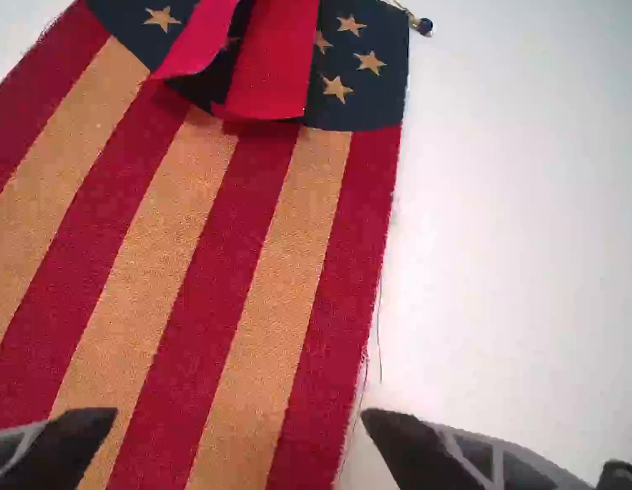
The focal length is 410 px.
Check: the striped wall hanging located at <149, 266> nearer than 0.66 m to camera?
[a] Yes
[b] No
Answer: [a]
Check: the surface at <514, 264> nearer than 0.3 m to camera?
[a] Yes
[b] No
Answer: [b]
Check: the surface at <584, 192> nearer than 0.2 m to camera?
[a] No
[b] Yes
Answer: [a]
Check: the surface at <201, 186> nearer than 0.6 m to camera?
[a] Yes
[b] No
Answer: [a]
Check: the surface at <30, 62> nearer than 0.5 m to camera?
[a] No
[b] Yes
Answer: [b]
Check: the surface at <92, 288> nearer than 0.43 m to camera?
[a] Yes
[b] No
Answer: [a]
